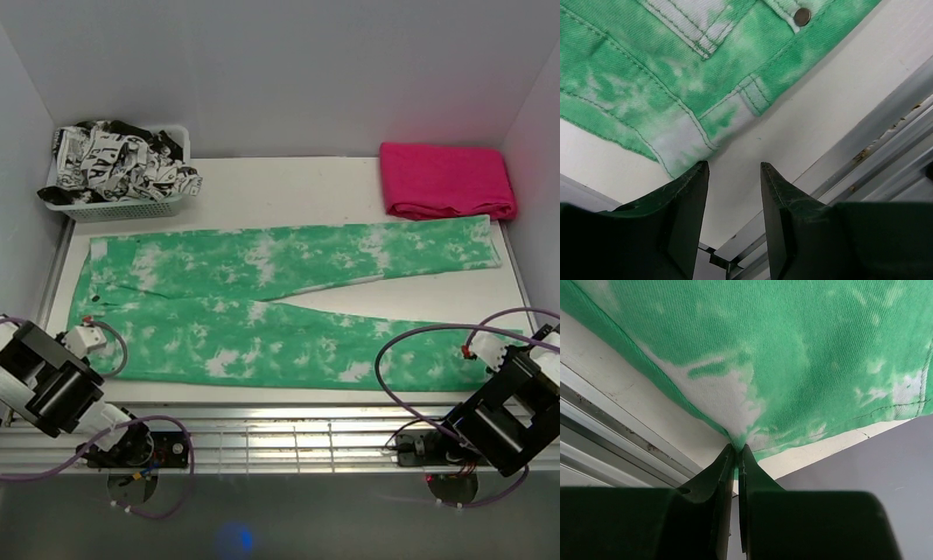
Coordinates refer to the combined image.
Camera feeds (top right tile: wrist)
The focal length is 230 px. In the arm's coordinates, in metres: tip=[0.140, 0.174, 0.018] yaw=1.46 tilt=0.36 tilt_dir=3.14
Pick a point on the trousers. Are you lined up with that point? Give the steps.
Trousers: pixel (677, 76)
Spot straight below the gripper: (734, 160)
Gap right in the picture ≈ -0.024 m
Gap up in the picture ≈ 0.063 m
Picture right, in the arm's axes = (cos(yaw), sin(yaw)) = (cos(1.46), sin(1.46)) = (0.111, 0.994)
Picture up, in the arm's axes = (-sin(yaw), cos(yaw)) = (-0.994, 0.111)
Move = gap right × picture right + gap up × picture up = -0.024 × (0.111, 0.994) + 0.063 × (-0.994, 0.111) = (-0.065, -0.017) m
Goal = tip + move = (0.140, 0.174) + (-0.065, -0.017) = (0.075, 0.157) m
Length of the move = √((-0.065)² + (-0.017)²) = 0.067 m
Lined up (within 0.02 m)? 0.067 ≥ 0.02, so no
